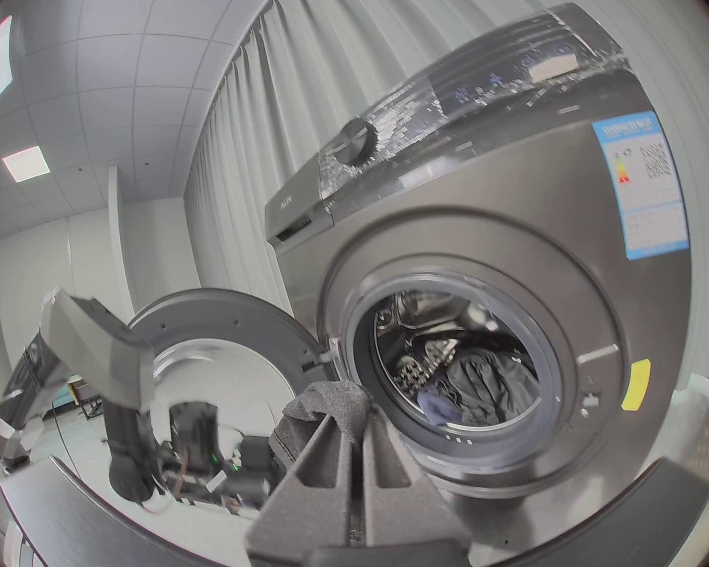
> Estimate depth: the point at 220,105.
Approximately 178 centimetres.
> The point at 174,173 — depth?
285 centimetres or so.
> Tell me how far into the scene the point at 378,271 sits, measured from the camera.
Around 30 centimetres.
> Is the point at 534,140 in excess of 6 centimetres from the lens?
yes
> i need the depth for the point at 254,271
It's 170 centimetres away.
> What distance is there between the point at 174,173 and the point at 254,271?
I get 304 centimetres.
